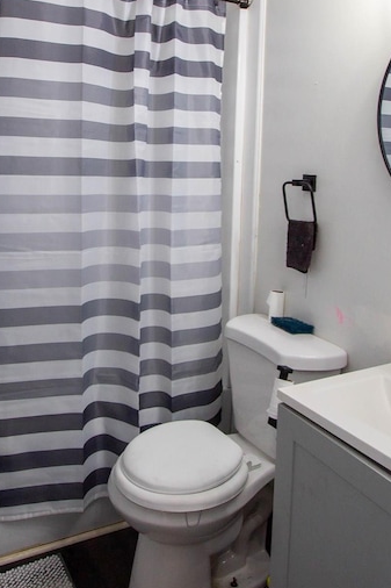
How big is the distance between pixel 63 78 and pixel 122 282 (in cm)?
77

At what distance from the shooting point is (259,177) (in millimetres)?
1899

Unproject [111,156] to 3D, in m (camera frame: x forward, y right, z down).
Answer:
(1.74, -0.31, -0.51)

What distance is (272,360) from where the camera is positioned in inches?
64.4

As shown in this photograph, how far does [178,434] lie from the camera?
1743mm

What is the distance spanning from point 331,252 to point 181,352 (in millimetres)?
730

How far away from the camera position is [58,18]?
1.51 metres

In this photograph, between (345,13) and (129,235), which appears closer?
(345,13)

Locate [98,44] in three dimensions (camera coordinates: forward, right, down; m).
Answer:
(1.60, -0.35, -0.88)

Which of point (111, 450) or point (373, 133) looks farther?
point (111, 450)

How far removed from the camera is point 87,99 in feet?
5.32

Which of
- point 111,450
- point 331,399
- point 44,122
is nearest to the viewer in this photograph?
point 331,399

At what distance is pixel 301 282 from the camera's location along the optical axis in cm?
177

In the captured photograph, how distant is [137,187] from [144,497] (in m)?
0.97

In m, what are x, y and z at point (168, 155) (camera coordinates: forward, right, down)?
(1.81, -0.10, -0.53)

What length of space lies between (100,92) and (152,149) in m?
0.30

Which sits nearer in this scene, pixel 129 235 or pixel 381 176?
pixel 381 176

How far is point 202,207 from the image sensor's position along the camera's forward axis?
1923mm

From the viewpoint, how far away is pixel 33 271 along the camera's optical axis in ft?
5.53

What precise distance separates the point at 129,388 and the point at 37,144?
3.19 feet

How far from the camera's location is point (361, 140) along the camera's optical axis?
57.5 inches

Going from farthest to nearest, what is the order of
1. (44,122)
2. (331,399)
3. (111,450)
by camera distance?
1. (111,450)
2. (44,122)
3. (331,399)

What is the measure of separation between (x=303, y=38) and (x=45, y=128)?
0.94 meters
